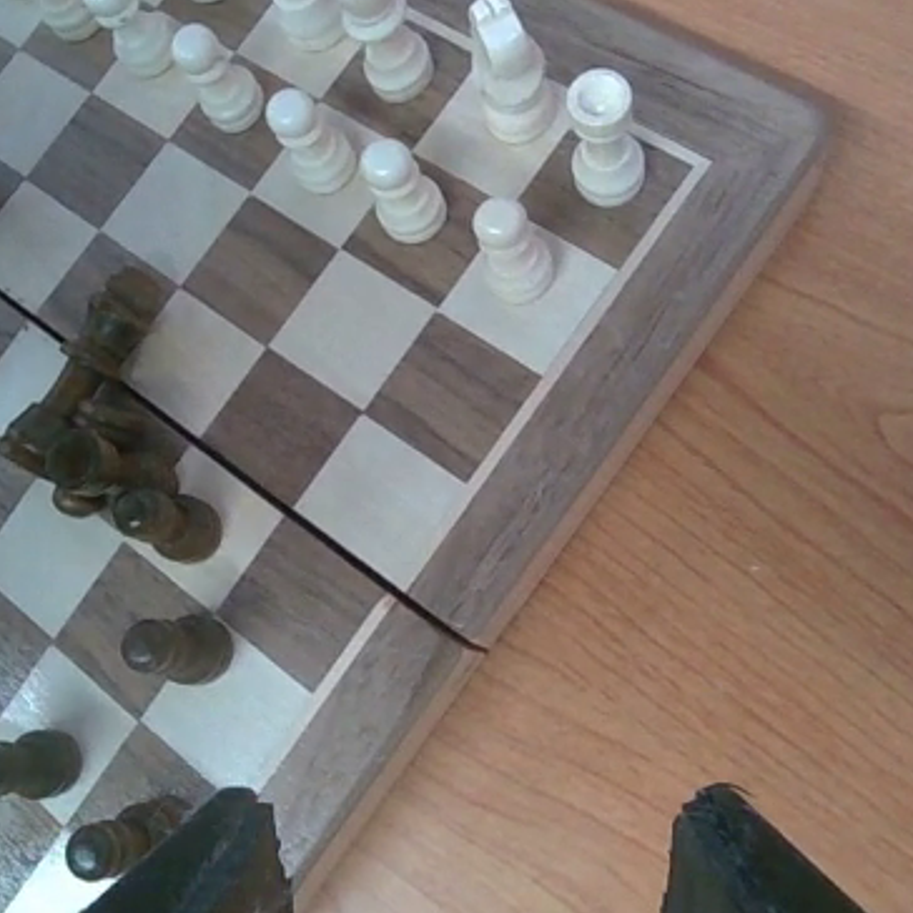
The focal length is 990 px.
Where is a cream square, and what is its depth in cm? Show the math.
Location: (357, 322)
Opposite edges: (319, 378), (386, 278)
Apparent size = √((386 − 319)² + (378 − 278)²) = 120 px
Actual size ≈ 2.9 cm
Depth = focal length × actual size / apparent size = 990 × 2.9 / 120 = 23.9 cm
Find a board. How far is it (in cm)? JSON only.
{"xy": [397, 440], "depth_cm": 22.6}
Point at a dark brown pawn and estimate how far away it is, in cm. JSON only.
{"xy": [191, 648], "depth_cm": 20.9}
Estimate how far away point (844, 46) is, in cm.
24.9
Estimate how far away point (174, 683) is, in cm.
22.6
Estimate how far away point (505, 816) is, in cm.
22.8
